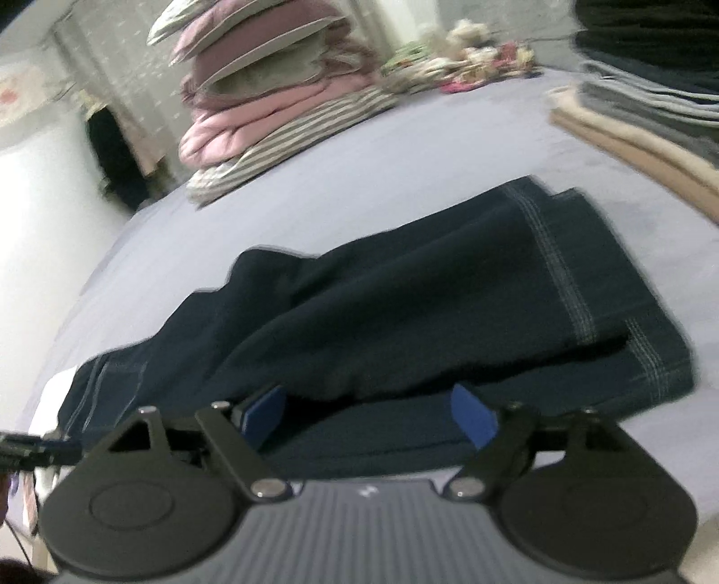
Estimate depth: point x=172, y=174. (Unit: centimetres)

approx. 225.3 cm

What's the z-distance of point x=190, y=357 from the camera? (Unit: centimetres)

approx. 33.7 cm

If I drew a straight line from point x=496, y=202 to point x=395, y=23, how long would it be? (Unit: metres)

approx. 2.482 m

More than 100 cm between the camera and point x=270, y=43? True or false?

false

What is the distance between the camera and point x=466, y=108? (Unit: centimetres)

approx. 57.9 cm

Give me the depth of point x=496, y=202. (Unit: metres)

approx. 0.299 m

